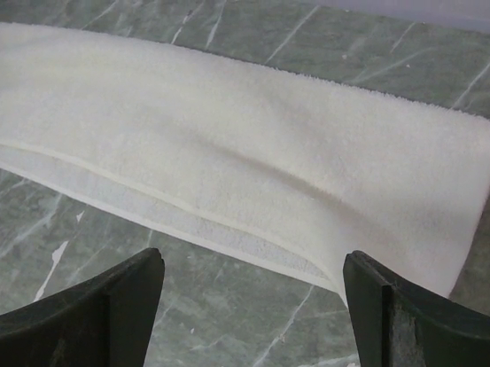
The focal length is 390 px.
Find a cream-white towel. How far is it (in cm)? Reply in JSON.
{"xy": [195, 133], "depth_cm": 32.1}
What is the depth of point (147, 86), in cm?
35.4
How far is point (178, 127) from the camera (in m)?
0.328
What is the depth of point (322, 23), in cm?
31.7
